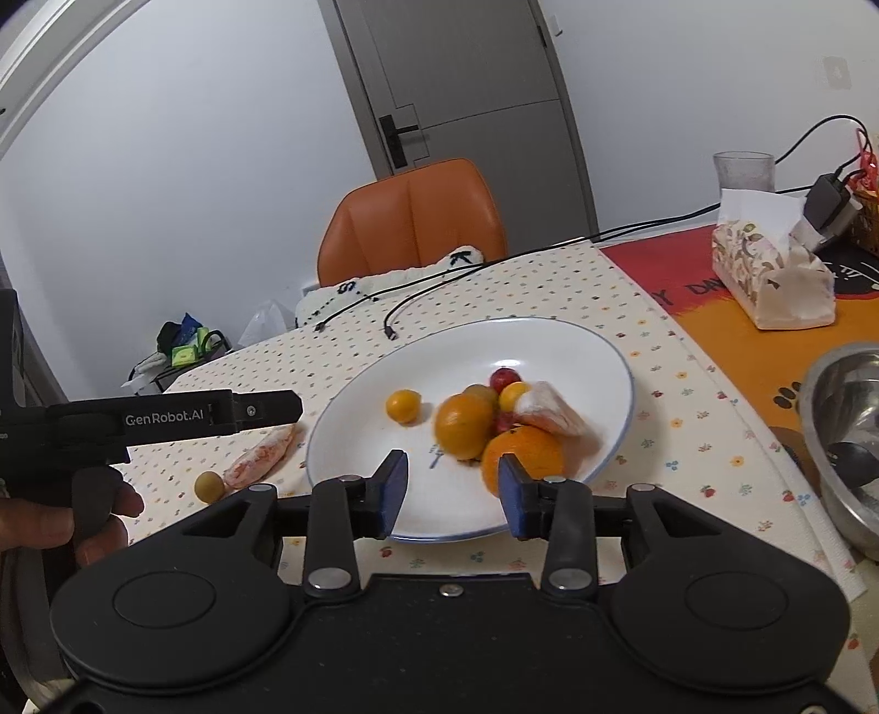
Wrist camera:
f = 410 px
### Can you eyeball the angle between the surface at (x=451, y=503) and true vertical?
89 degrees

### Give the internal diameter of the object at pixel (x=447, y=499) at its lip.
194 mm

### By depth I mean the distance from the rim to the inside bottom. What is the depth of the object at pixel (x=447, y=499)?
33 mm

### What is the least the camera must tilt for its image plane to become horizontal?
62 degrees

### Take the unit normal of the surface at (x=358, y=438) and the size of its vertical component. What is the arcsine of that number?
45 degrees

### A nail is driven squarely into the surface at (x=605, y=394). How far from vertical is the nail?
43 degrees

